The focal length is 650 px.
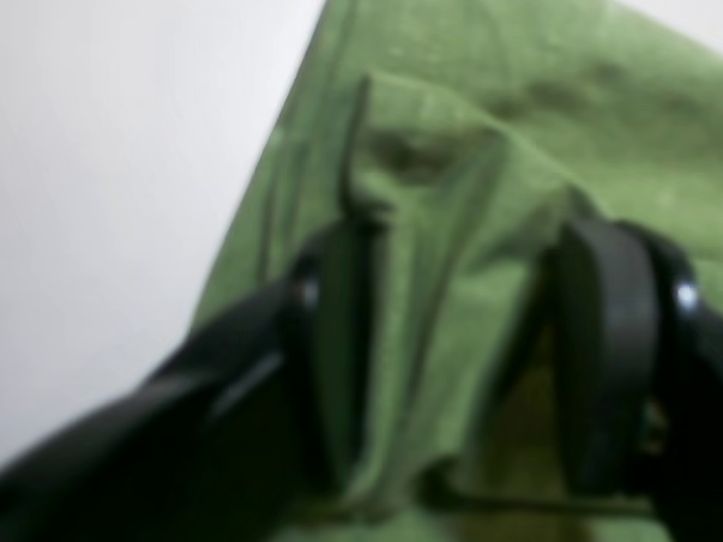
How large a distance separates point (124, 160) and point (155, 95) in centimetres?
1.3

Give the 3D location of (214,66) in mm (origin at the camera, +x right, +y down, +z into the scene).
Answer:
(-27, -38, 131)

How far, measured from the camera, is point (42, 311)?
121mm

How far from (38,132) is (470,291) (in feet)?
0.27

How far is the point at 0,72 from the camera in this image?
0.419 ft

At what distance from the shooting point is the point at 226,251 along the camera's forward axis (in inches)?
4.93

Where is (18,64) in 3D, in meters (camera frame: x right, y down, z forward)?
(-0.059, -0.036, 0.128)

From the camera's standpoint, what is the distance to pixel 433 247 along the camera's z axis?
113mm

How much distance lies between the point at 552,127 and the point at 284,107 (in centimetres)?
5.0

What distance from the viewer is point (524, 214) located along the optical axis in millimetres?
113

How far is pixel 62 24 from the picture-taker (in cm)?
13.0

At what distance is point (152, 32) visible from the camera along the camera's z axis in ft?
0.43

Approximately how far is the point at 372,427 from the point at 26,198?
0.07 meters

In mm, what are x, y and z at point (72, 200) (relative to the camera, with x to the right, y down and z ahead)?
(-49, -12, 125)

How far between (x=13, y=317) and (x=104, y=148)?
0.108 ft

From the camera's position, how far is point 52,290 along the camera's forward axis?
0.399 feet

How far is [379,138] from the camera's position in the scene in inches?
4.57
